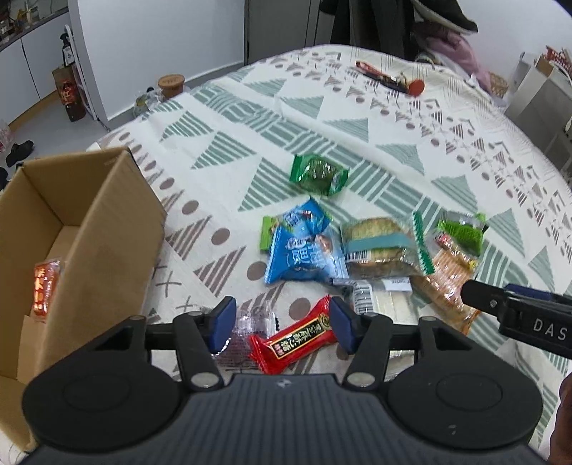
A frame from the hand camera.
nearer item, the surface at x=457, y=215 vs the surface at x=417, y=144: surface at x=457, y=215
the surface at x=113, y=263 depth (m): 0.143
lens-to-surface at x=290, y=251 distance (m): 0.199
estimated depth of the surface at x=311, y=214 (m): 0.225
the surface at x=268, y=309 distance from lens (m): 0.191
